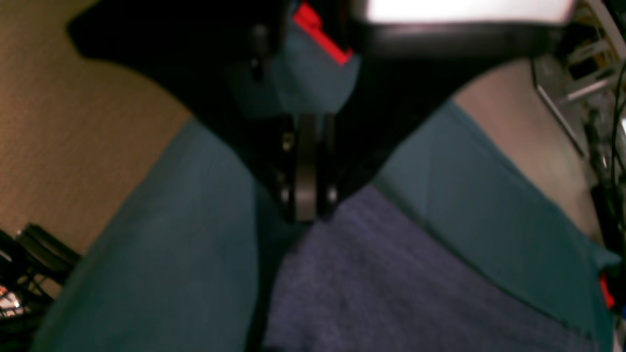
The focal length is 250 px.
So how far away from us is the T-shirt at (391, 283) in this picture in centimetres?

approx. 17.1 cm

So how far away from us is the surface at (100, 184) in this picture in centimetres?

approx. 73.3 cm

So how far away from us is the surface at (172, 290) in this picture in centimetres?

approx. 11.2 cm

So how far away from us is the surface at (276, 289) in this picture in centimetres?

approx. 13.4 cm

